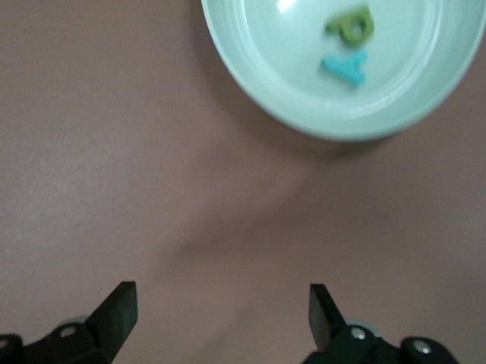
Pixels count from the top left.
vertical gripper-frame offset to the green plate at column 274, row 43?
Options: 151mm down | 151mm up
151mm up
Should the hand be moved left or right to match up with the green plate?
Options: right | left
right
In the direction the gripper is pointing, how far off is the green plate?
Options: 36mm | 58mm
58mm
